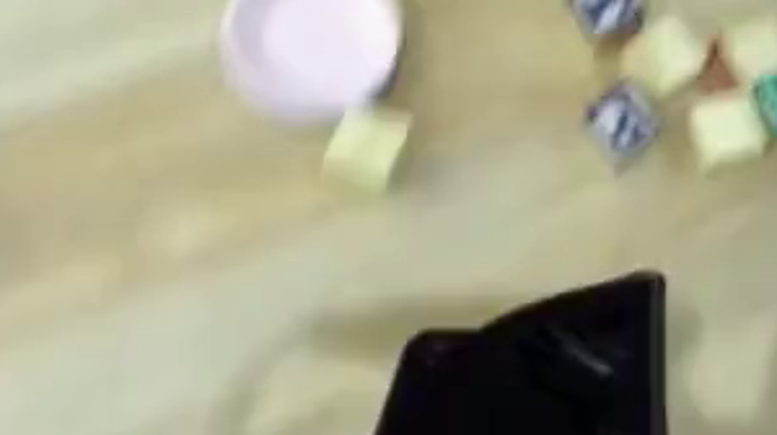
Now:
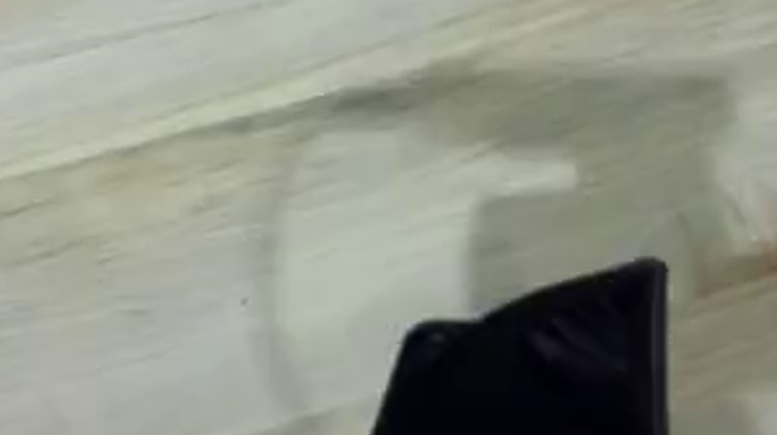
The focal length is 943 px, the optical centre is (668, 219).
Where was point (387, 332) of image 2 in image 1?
out of view
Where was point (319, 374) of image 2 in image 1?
out of view
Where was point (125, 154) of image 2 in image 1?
out of view
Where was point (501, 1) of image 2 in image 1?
[351, 349]
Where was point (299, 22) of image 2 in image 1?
[140, 407]
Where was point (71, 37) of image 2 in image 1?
out of view
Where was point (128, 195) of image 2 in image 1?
out of view
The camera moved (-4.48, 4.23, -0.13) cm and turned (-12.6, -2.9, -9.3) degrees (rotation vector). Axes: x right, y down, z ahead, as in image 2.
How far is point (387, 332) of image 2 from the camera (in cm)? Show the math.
In image 1: out of view, so can't triangulate
Estimated depth: about 43.2 cm
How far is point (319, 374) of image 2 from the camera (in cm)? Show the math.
In image 1: out of view, so can't triangulate
Estimated depth: about 43.0 cm
